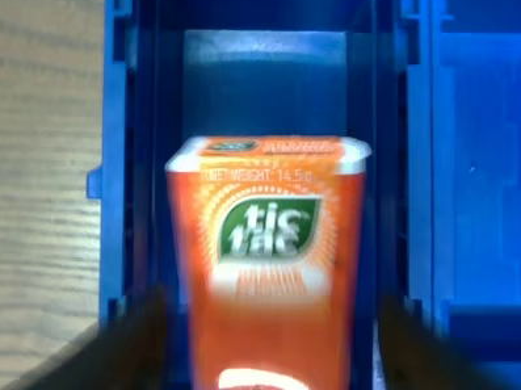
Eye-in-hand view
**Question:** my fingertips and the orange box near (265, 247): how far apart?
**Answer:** About 0.016m straight-line.

